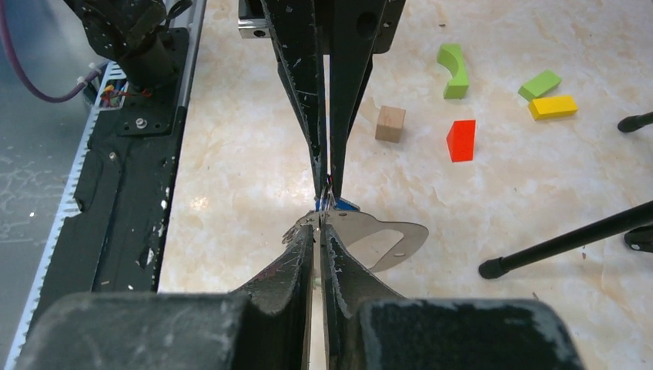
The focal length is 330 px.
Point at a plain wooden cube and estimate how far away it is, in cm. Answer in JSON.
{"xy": [390, 116], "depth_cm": 39.5}
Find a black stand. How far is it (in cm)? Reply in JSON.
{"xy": [633, 217], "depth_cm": 22.6}
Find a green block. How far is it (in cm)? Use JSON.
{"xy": [547, 80], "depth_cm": 43.2}
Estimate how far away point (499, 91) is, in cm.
44.3
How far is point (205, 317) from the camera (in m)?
0.032
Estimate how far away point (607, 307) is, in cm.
32.0
